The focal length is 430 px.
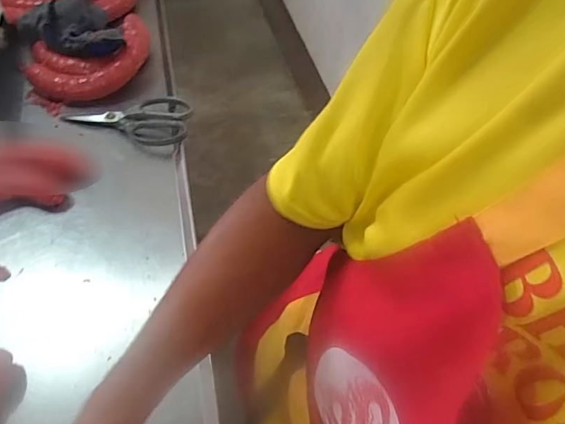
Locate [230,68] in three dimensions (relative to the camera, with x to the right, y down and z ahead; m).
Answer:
(-0.247, -0.671, 1.992)

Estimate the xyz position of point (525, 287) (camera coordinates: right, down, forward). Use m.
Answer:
(0.098, 0.031, 0.188)

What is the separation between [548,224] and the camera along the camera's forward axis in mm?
179

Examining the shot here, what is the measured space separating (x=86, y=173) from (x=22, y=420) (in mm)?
319

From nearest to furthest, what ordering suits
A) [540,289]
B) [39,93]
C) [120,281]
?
[540,289] < [120,281] < [39,93]

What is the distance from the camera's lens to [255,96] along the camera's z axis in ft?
6.412

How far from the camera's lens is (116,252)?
527 mm

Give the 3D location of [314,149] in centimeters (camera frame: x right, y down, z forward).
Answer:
(2.2, -4.4, 31.1)

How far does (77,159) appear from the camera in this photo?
585mm

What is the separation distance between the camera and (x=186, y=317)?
31.4 centimetres

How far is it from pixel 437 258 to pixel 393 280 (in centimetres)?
3.8

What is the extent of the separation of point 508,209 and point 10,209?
55.9 cm

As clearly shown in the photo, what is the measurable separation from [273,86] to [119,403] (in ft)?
6.060

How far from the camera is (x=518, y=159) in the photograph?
18.7 centimetres

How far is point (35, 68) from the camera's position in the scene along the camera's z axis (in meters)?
0.667

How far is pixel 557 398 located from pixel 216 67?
6.525 feet

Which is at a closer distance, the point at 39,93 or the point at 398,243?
the point at 398,243

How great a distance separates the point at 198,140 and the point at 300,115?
0.476 meters

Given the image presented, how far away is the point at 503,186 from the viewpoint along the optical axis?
0.191 meters

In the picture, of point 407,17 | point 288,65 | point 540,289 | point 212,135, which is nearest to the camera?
point 540,289

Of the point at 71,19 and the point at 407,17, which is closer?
the point at 407,17

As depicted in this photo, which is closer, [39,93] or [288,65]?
[39,93]

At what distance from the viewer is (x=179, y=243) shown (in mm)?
549
